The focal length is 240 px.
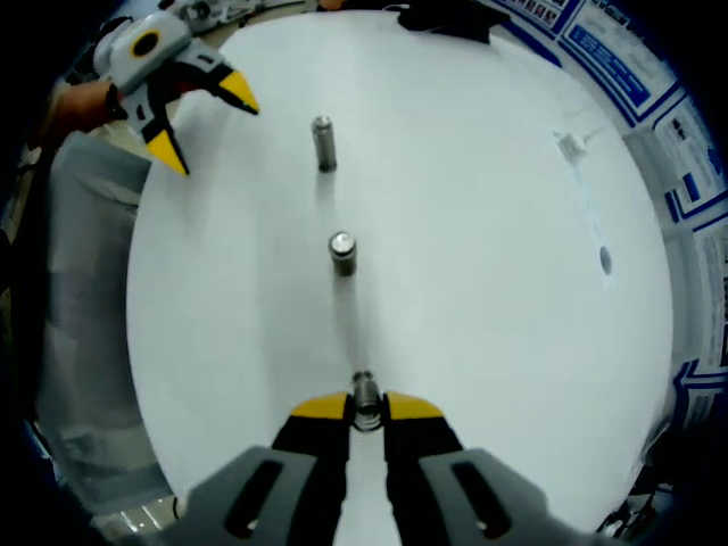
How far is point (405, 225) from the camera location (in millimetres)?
187

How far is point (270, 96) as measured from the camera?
0.678ft

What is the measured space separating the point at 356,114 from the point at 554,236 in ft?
0.82

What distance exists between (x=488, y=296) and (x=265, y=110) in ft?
0.98

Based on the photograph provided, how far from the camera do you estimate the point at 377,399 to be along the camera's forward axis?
0.371 feet

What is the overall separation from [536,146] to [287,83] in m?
0.34

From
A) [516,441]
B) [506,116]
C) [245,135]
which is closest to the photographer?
[516,441]

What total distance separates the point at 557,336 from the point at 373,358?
7.41 inches

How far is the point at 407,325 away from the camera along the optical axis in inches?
6.82

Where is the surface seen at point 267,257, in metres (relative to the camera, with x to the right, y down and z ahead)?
(-0.078, -0.018, 0.174)

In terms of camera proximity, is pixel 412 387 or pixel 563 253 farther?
pixel 563 253

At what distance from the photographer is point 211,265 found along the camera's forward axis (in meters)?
0.17

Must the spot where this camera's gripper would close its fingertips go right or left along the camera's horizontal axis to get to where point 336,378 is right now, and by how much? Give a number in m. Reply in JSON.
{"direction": "left", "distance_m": 0.027}

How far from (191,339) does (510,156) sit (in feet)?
1.22

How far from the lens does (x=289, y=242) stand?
0.18 metres

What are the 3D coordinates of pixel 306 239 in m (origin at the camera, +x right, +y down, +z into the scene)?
(-0.047, -0.032, 0.179)

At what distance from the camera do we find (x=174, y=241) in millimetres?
170

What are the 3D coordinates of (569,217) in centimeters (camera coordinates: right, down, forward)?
(24.6, -7.7, 20.8)

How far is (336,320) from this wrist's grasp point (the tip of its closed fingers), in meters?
0.06

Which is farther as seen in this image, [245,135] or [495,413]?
[245,135]

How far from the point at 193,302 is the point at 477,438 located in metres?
0.27

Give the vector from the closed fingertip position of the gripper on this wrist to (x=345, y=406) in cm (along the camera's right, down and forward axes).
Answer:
(-1.4, -0.9, -3.5)

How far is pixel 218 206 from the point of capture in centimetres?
17.9

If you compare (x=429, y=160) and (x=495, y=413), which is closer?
(x=495, y=413)

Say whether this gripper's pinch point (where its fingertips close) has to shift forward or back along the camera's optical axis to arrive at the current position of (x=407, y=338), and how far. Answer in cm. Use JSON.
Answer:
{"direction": "forward", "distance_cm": 4.6}

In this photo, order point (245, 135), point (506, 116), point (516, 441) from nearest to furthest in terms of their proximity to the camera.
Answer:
point (516, 441), point (245, 135), point (506, 116)

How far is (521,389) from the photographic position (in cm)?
17.0
